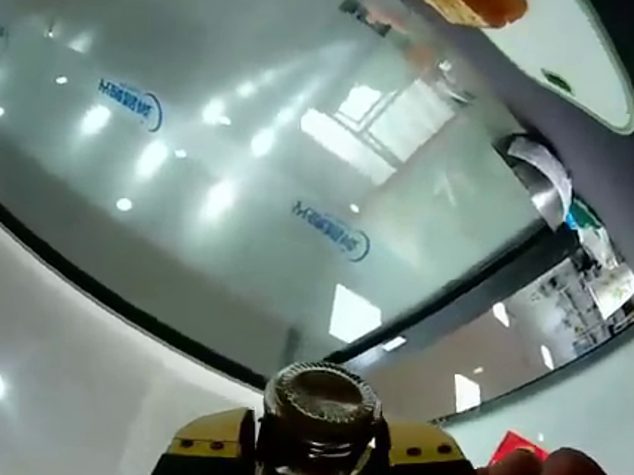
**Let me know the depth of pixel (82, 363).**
107.0 centimeters

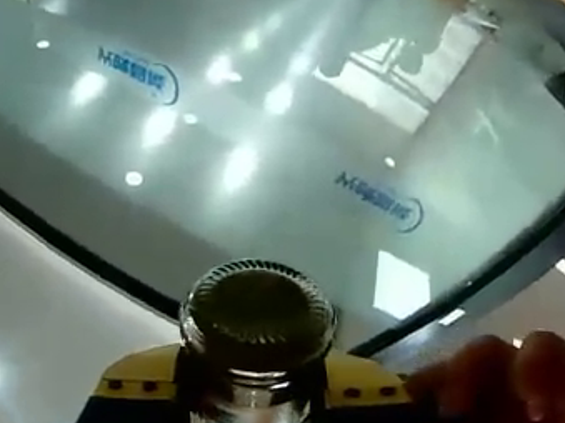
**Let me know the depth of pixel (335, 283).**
112.0 centimeters

